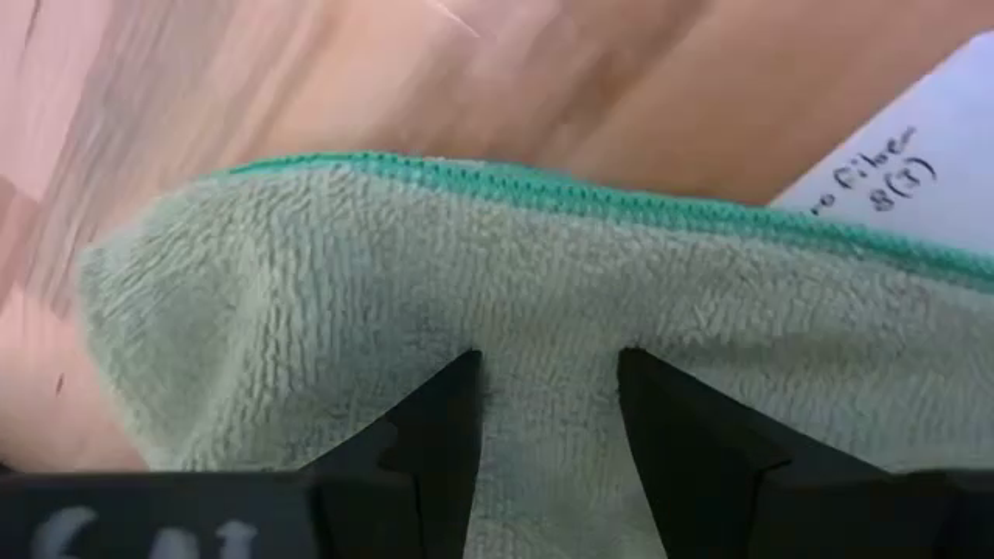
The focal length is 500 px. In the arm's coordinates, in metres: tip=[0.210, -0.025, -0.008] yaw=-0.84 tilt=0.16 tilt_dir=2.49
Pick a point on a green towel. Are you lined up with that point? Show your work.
Green towel: at (547, 373)
Going straight down, the gripper lands at: (548, 370)
Offset right in the image ≈ -0.001 m
Offset up in the image ≈ -0.001 m
Image right, in the arm's axes = (cos(yaw), sin(yaw)) = (cos(-0.84), sin(-0.84)) = (0.667, -0.745)
Image up, in the arm's axes = (-sin(yaw), cos(yaw)) = (0.745, 0.667)
Move = offset right × image right + offset up × image up = -0.001 × (0.667, -0.745) + (-0.001) × (0.745, 0.667) = (-0.001, 0.000) m
Goal = tip + move = (0.210, -0.025) + (-0.001, 0.000) = (0.209, -0.025) m
Distance to move = √((-0.001)² + 0.000²) = 0.001 m
Lined up (within 0.02 m)? 0.001 < 0.02, so yes
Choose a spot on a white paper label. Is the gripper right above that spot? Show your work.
White paper label: at (910, 163)
Going straight down, the gripper lands at: (548, 370)
Offset right in the image ≈ 0.062 m
Offset up in the image ≈ 0.045 m
Image right, in the arm's axes = (cos(yaw), sin(yaw)) = (cos(-0.84), sin(-0.84)) = (0.667, -0.745)
Image up, in the arm's axes = (-sin(yaw), cos(yaw)) = (0.745, 0.667)
Move = offset right × image right + offset up × image up = 0.062 × (0.667, -0.745) + 0.045 × (0.745, 0.667) = (0.075, -0.016) m
Goal = tip + move = (0.210, -0.025) + (0.075, -0.016) = (0.285, -0.041) m
Distance to move = √(0.075² + (-0.016)²) = 0.077 m
Lined up (within 0.02 m)? 0.077 ≥ 0.02, so no
